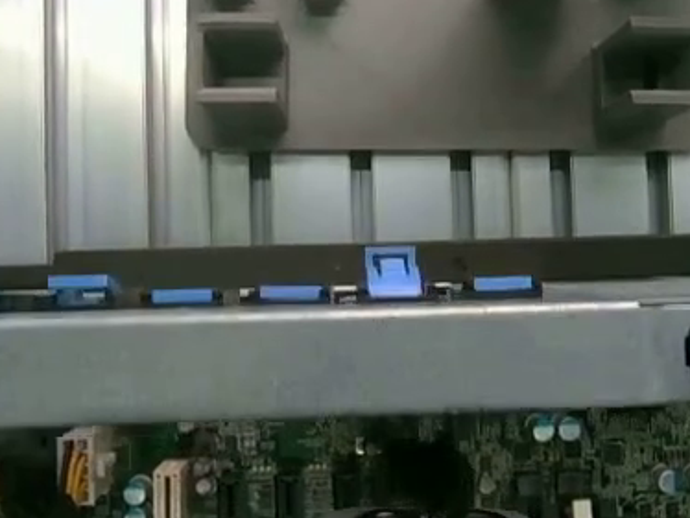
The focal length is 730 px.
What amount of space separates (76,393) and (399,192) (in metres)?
0.188

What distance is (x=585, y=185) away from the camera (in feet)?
0.937

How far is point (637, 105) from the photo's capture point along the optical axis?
0.805ft

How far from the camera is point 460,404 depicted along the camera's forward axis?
0.115 m

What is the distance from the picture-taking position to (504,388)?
0.115 metres

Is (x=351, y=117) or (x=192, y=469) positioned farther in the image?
(x=351, y=117)

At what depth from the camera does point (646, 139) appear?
28.1 centimetres

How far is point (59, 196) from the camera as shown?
0.286 metres

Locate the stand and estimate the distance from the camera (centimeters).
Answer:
(441,63), 28.2 centimeters

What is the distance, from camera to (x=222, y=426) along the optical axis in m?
0.266

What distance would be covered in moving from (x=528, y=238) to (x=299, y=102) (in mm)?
105

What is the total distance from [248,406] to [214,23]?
16.6 cm

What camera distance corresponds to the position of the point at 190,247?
272mm

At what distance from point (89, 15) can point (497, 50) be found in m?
0.161

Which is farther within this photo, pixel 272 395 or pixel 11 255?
pixel 11 255

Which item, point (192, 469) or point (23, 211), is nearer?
point (192, 469)

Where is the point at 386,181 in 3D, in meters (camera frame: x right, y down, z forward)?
(0.017, -0.031, 0.286)

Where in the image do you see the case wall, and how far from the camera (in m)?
[351, 362], 0.116 m

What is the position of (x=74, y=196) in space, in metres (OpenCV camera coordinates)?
(-0.104, -0.024, 0.286)
